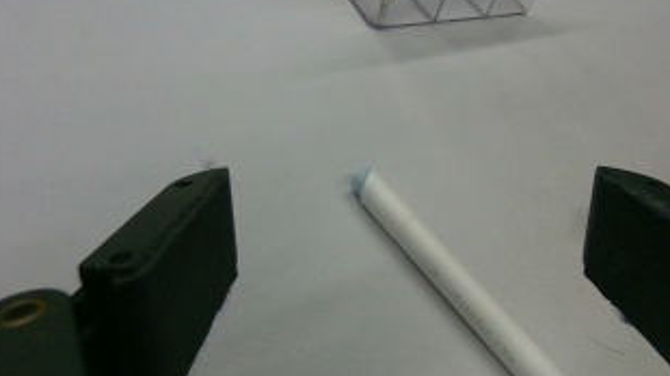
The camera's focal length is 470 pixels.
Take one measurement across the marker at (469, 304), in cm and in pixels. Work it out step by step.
True size ≈ 1.2 cm
Edge pixels: (460, 313), (485, 290)
Apparent size = sqrt((485 - 460)^2 + (313 - 290)^2) = 34 px
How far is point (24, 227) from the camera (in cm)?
14.7
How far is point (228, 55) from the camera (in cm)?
22.4
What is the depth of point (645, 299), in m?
0.078
